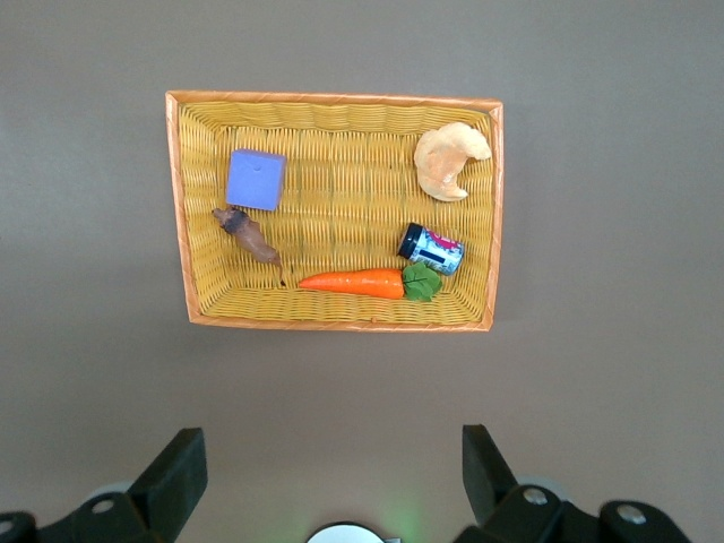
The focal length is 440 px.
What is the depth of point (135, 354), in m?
0.634
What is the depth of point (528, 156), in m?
0.578
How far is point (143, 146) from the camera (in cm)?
57.4
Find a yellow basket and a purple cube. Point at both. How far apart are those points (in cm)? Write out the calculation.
Yellow basket: at (353, 195), depth: about 58.5 cm
Purple cube: at (255, 170), depth: about 51.8 cm
Gap across the image: about 11.6 cm
Depth gap = 58.5 - 51.8 = 6.7 cm
Distance = sqrt(gap across the image^2 + depth gap^2) = sqrt(11.6^2 + 6.7^2) = 13.4 cm
